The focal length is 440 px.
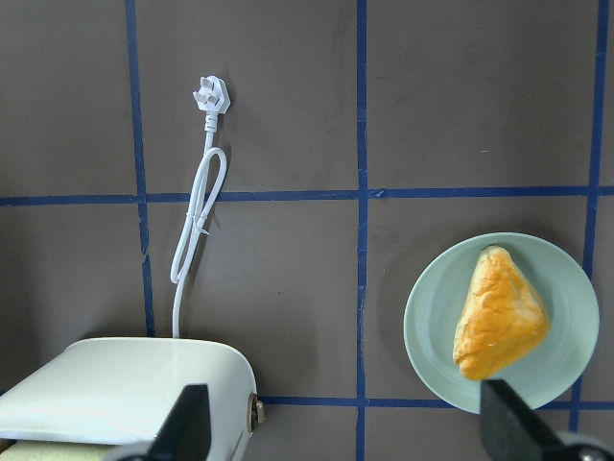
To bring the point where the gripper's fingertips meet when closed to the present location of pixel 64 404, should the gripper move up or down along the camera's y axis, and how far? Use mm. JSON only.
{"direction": "down", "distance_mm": 92}

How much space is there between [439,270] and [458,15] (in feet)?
0.843

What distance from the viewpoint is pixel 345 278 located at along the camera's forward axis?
0.489 m

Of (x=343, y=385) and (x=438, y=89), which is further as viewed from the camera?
(x=343, y=385)

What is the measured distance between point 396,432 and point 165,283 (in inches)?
12.46

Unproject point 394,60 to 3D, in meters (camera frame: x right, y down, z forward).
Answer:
(0.083, -0.169, 0.451)

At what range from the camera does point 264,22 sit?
45.5 cm

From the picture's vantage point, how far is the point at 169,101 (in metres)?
0.475

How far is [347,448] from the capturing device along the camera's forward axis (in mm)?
518

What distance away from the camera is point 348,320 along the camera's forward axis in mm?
496

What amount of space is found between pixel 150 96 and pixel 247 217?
0.546 feet

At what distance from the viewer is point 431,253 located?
1.567ft

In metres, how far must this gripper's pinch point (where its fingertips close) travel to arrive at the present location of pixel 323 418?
0.390

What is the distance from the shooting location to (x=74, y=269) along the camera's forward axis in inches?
20.24

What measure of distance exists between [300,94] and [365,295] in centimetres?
22.7

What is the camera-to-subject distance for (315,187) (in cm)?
47.7

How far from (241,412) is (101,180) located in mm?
293

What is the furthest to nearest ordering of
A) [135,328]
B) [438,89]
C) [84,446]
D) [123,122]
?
[135,328]
[123,122]
[438,89]
[84,446]

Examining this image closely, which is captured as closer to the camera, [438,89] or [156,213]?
[438,89]

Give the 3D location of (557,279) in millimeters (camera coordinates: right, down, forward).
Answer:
(253, 54, 457)

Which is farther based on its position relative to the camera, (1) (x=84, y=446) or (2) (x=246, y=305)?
(2) (x=246, y=305)

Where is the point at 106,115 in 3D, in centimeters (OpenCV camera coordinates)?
(-22.4, -12.2, 48.3)

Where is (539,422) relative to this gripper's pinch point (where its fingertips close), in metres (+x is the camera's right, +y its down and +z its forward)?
(0.049, -0.009, -0.043)

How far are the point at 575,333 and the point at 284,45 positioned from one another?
426mm

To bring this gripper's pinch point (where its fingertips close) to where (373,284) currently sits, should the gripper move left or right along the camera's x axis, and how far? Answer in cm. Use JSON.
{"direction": "right", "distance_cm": 5.6}

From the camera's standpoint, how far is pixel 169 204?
1.618 feet

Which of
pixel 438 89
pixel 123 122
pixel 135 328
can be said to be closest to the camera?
pixel 438 89
